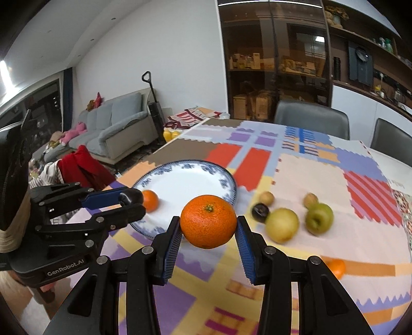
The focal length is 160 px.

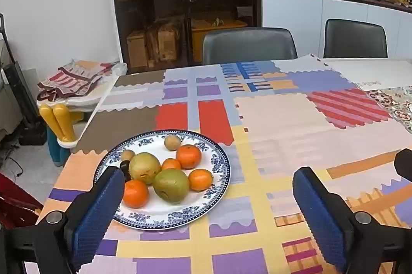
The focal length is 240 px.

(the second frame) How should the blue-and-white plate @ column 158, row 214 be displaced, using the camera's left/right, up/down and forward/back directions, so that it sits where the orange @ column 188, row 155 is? right: 3.6cm, then up: 6.8cm, then forward: 7.2cm
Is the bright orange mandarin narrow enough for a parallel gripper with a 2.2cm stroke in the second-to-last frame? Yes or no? no
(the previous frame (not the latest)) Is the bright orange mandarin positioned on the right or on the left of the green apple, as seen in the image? left
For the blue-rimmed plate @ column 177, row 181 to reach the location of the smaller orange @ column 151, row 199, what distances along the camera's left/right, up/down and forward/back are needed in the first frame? left: 3.5cm, then down: 2.9cm, then back: 7.3cm
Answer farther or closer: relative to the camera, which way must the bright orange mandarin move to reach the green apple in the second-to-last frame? farther
